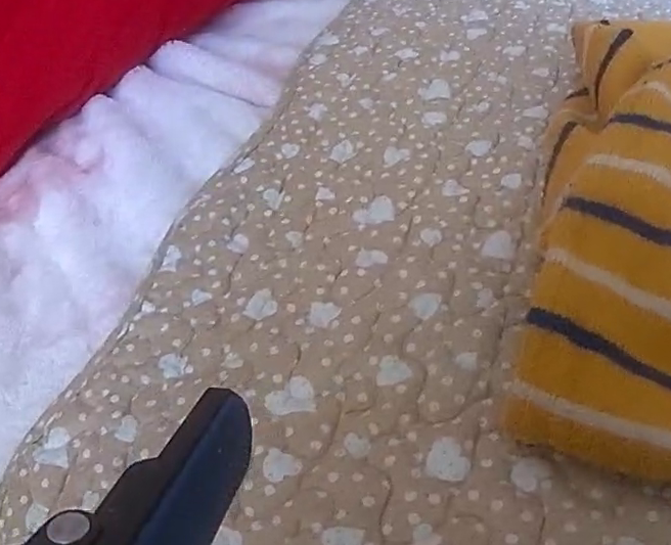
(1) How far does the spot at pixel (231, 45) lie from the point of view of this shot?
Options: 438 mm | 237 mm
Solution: 438 mm
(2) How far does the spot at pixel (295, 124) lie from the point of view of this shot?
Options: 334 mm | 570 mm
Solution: 334 mm
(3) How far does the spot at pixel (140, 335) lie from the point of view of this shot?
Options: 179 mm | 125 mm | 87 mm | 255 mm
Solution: 255 mm
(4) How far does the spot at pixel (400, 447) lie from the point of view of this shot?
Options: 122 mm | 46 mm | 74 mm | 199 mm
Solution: 199 mm
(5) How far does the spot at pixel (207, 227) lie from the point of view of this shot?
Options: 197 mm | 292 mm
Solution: 292 mm
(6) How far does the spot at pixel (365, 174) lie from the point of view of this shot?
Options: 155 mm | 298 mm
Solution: 298 mm
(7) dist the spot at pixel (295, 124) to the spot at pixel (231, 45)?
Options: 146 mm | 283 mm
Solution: 146 mm
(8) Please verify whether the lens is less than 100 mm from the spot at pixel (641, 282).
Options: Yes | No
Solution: No
